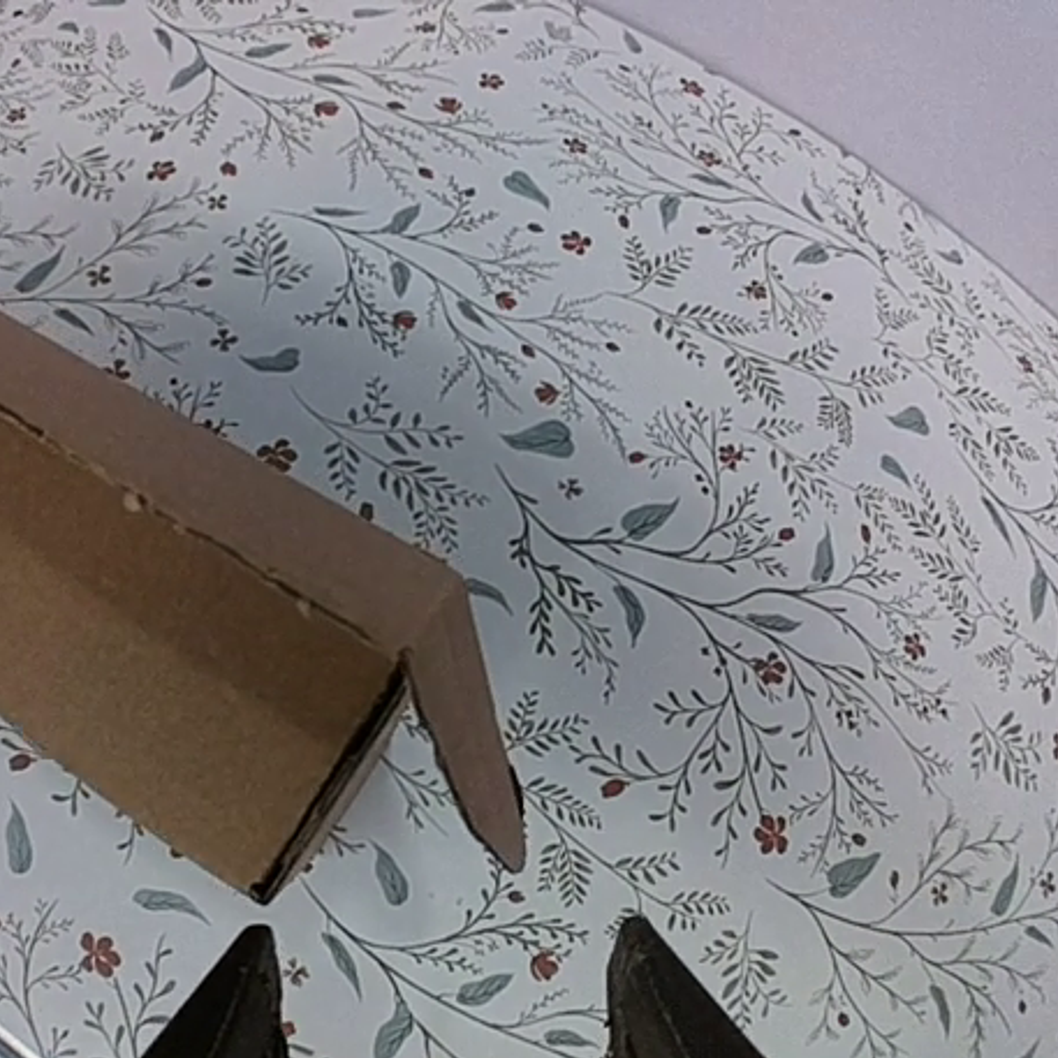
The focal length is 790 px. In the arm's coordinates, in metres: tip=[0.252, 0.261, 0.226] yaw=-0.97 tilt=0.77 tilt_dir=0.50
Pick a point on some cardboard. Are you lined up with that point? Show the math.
Cardboard: at (195, 630)
Going straight down, the gripper lands at: (386, 861)
Gap right in the image ≈ -0.039 m
Gap up in the image ≈ 0.050 m
Image right, in the arm's axes = (cos(yaw), sin(yaw)) = (cos(-0.97), sin(-0.97)) = (0.565, -0.825)
Image up, in the arm's axes = (-sin(yaw), cos(yaw)) = (0.825, 0.565)
Move = gap right · image right + gap up · image up = -0.039 · (0.565, -0.825) + 0.050 · (0.825, 0.565) = (0.019, 0.060) m
Goal = tip + move = (0.252, 0.261) + (0.019, 0.060) = (0.271, 0.321) m
Length of the move = √(0.019² + 0.060²) = 0.063 m
Lined up (within 0.02 m)? 0.063 ≥ 0.02, so no
